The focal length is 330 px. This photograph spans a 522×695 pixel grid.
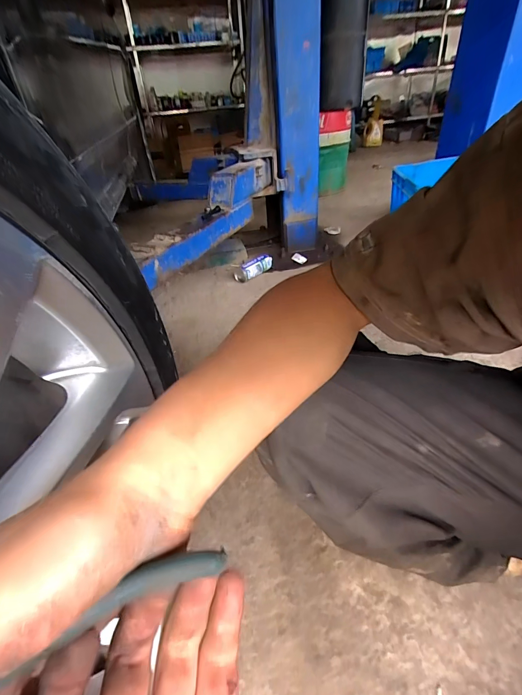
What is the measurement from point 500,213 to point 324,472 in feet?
0.684

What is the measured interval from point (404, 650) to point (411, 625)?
3.1 cm

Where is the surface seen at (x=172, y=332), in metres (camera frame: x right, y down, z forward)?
(-0.273, -0.045, 1.020)

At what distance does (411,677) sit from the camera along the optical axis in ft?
1.308

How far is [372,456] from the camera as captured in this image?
10.22 inches

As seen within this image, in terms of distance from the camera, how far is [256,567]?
51.1 cm

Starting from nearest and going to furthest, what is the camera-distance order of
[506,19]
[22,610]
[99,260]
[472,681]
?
[22,610]
[99,260]
[472,681]
[506,19]

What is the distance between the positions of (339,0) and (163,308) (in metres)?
1.062

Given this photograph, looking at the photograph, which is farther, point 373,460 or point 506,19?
point 506,19

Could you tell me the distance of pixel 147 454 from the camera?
5.42 inches

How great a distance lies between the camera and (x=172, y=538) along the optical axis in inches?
5.52

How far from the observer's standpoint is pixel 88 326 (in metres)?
0.213

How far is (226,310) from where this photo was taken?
1138mm

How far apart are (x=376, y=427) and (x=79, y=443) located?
0.698 ft

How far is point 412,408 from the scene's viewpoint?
0.274 metres

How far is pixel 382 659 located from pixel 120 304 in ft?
1.718

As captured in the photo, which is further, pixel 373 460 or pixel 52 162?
pixel 373 460

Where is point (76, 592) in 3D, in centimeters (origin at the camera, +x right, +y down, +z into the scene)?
(-5.7, 7.5, 10.2)

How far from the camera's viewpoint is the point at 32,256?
163mm

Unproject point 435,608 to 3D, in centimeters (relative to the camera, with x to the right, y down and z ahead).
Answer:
(24.0, 35.9, 45.3)

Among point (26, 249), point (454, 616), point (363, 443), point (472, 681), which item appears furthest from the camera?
point (454, 616)

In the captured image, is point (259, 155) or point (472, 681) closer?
point (472, 681)

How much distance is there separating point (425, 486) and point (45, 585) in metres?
0.264
